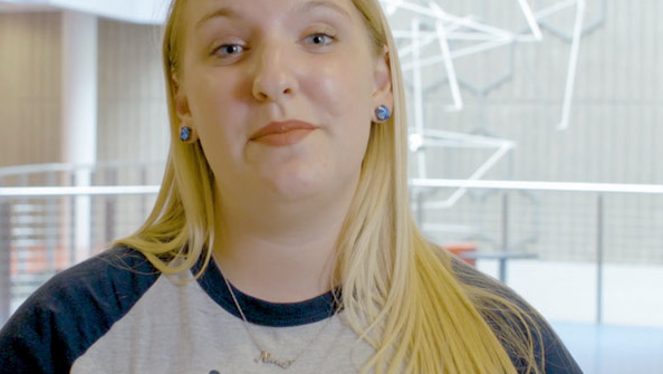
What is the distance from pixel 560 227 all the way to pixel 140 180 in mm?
4711

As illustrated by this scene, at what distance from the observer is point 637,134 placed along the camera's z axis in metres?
12.3

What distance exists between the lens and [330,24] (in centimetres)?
126

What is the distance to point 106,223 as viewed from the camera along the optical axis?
636cm

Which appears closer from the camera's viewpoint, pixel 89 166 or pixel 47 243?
pixel 47 243

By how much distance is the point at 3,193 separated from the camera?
19.4ft

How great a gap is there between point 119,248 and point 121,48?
12.6 metres

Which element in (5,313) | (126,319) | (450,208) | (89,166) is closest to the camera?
(126,319)

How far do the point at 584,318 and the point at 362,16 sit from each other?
274 inches

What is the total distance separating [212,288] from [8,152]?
1311cm

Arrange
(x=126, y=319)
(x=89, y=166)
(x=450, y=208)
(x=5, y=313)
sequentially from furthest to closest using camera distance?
1. (x=450, y=208)
2. (x=89, y=166)
3. (x=5, y=313)
4. (x=126, y=319)

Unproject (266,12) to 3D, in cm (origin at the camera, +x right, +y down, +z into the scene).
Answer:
(-7, -19, 124)

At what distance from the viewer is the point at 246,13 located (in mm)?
1247

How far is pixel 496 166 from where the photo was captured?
41.7 ft

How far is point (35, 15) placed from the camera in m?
13.6

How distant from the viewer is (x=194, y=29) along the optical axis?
128cm

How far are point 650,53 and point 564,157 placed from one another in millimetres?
1385

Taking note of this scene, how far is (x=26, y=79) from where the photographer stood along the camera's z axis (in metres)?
13.7

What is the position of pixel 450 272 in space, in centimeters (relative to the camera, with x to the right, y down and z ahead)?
(14, 10, 135)

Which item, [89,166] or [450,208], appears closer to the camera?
[89,166]

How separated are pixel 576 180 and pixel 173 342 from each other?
461 inches

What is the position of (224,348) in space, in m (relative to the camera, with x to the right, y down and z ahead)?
(-0.11, 0.17, 1.22)
